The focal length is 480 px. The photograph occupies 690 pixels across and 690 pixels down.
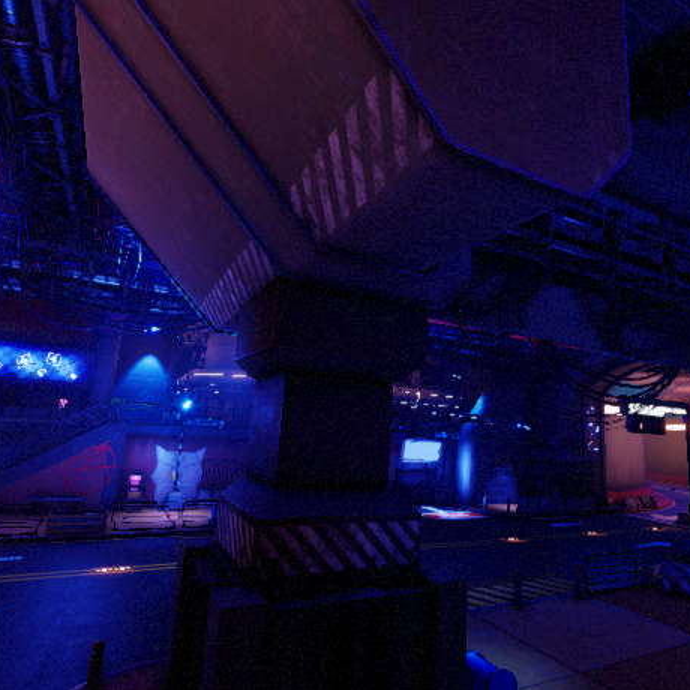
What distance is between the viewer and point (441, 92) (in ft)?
12.8

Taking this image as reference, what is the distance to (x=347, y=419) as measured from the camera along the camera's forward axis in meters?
8.62

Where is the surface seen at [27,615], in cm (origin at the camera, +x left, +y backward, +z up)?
(823, -1325, -707)

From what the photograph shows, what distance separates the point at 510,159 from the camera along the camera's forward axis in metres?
4.14

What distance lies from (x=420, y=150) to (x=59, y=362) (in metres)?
41.1

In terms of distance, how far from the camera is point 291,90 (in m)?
4.92

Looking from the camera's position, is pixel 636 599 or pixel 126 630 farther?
pixel 636 599

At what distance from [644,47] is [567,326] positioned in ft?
29.9

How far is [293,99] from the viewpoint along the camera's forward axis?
4985 mm

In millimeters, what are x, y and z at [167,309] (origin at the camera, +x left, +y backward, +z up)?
(9102, -25447, 1838)

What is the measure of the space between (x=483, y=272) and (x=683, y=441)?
69234 mm

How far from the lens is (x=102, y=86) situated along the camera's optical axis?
822cm

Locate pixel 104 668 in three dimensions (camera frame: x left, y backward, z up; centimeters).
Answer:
(504, -1063, -683)

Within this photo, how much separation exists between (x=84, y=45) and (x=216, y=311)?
5.68 m

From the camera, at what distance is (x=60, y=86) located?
1484cm

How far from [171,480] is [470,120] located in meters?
29.2

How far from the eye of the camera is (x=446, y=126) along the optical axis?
3861 millimetres

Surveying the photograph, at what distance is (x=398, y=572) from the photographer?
26.6 ft

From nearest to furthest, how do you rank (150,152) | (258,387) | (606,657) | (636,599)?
(150,152), (258,387), (606,657), (636,599)

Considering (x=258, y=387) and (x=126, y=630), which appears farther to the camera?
(x=126, y=630)

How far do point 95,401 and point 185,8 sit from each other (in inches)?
1510

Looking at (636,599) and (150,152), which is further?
(636,599)

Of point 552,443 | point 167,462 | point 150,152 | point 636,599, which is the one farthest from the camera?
point 552,443
